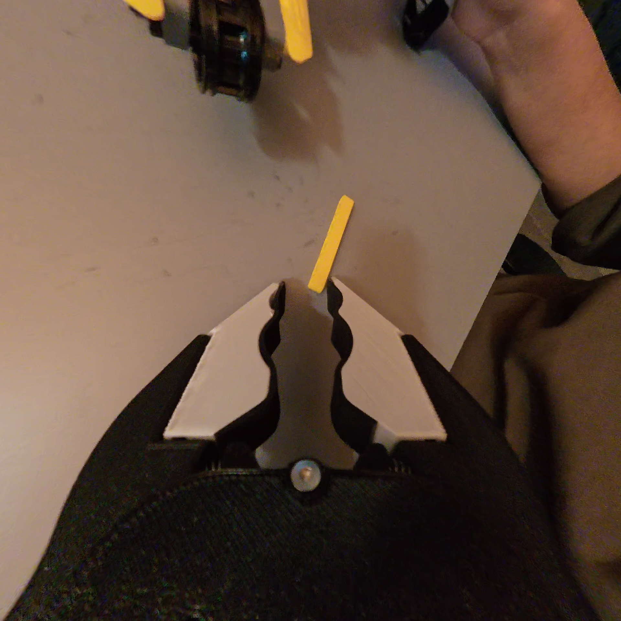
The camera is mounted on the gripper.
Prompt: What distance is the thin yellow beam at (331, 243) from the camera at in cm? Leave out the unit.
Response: 17.2

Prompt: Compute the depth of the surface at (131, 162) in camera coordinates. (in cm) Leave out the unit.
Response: 13.5

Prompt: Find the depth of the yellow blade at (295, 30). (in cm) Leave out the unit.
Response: 9.8

